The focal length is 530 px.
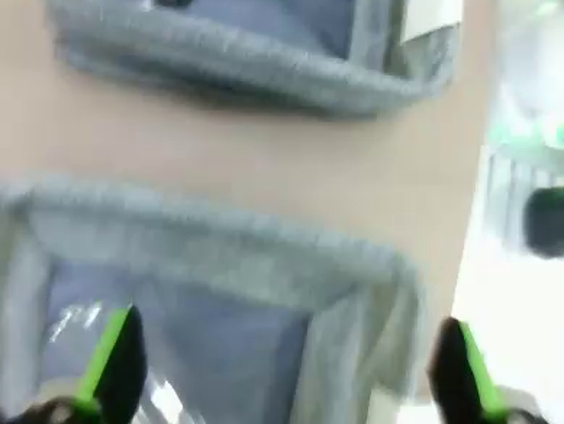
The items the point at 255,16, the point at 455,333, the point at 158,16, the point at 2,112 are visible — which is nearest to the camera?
the point at 455,333

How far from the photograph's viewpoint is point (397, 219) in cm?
35.9

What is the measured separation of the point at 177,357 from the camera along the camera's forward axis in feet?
1.011

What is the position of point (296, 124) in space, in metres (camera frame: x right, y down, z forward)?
(0.010, -0.058, 0.343)

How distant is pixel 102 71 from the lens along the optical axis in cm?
31.1

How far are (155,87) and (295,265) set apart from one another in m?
0.142

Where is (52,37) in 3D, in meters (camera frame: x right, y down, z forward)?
(-0.149, -0.114, 0.308)

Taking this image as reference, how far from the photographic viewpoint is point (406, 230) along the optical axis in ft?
1.181

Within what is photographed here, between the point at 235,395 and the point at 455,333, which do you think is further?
the point at 235,395

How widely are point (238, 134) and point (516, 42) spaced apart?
370 millimetres

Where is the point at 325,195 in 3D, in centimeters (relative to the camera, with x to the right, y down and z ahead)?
(2.9, -1.1, 34.6)

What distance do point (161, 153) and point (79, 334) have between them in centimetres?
12.3

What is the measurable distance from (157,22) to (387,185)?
198 millimetres

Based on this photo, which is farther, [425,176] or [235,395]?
[425,176]

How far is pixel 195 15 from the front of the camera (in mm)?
326

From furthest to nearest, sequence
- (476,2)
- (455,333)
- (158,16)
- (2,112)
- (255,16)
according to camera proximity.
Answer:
(476,2) → (255,16) → (2,112) → (158,16) → (455,333)

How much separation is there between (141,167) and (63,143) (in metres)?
0.053

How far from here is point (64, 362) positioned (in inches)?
11.42

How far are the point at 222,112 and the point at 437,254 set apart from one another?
0.589 feet

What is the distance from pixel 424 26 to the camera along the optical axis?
29.2 cm

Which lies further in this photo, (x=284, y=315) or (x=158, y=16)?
(x=284, y=315)

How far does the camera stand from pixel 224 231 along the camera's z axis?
0.238m

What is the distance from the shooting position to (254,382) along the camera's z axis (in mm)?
318
